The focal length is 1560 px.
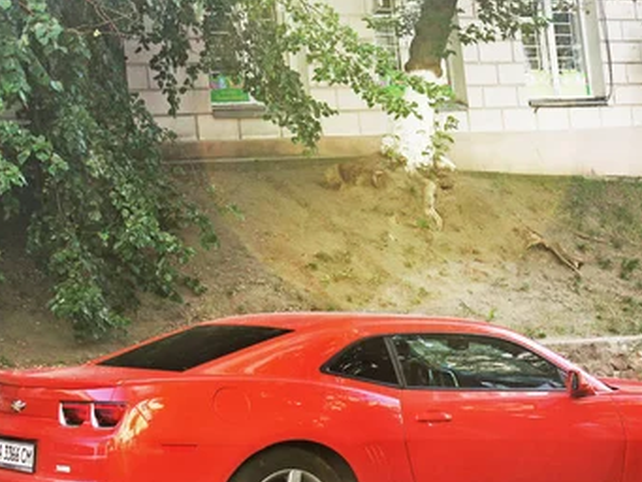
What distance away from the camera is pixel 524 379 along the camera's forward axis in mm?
8544

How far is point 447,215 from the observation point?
65.6 feet

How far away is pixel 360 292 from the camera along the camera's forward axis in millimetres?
17747

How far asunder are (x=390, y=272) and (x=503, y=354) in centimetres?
971

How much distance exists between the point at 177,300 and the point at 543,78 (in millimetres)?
11005

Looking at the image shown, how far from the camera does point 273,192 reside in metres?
19.9

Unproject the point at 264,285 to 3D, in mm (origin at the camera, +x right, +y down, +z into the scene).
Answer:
(-625, 492, 17362)

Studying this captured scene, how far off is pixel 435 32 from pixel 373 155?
180cm

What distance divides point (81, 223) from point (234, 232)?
4098 millimetres

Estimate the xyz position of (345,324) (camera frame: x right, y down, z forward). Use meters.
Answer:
(0.13, 0.44, 8.17)

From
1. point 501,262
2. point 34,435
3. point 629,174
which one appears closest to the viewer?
point 34,435

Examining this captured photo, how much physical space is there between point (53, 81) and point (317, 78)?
8.03ft

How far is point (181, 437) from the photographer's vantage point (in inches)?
285

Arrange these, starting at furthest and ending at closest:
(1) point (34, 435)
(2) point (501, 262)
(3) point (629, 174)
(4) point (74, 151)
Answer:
1. (3) point (629, 174)
2. (2) point (501, 262)
3. (4) point (74, 151)
4. (1) point (34, 435)

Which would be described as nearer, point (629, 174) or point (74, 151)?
point (74, 151)

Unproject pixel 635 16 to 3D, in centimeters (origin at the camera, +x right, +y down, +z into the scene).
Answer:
(526, -377, 2595)

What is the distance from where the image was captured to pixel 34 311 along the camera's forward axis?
1578 centimetres

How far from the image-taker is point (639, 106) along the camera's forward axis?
25420 mm

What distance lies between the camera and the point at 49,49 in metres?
13.2

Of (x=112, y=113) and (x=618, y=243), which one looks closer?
(x=112, y=113)

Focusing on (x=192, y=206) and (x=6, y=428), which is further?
(x=192, y=206)

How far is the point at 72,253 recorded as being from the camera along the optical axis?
1428 centimetres

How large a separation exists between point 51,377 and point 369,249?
11.3 m
